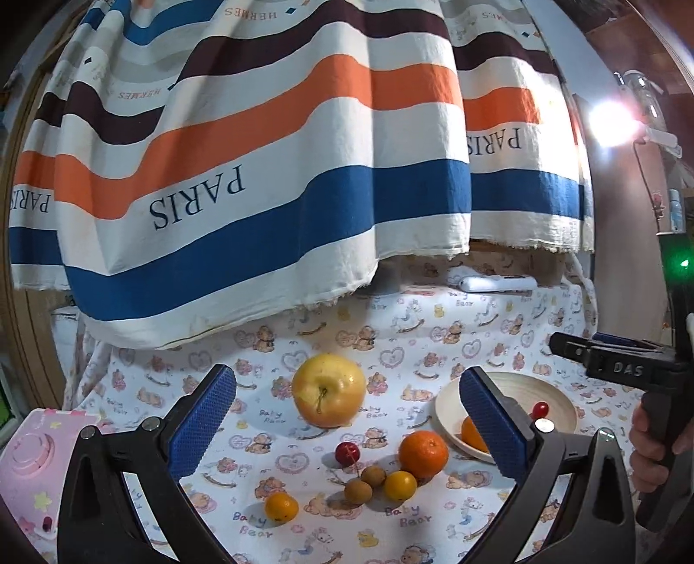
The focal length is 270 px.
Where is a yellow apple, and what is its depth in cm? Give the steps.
Location: (328, 386)
Endpoints: (293, 376), (361, 406)
Span in pixels = sqrt((361 - 293)^2 + (406 - 376)^2) = 74 px
True span: about 8.5 cm
Depth = focal length * true span / span in pixels = 270 * 8.5 / 74 = 31.0 cm
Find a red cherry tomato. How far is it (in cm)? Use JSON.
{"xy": [541, 410], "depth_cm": 24.5}
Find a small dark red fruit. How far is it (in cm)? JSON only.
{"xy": [348, 453], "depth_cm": 23.3}
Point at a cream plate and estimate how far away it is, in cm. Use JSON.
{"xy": [528, 390], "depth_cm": 30.8}
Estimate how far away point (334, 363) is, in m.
0.30
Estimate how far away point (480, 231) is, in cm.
39.9
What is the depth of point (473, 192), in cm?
38.7
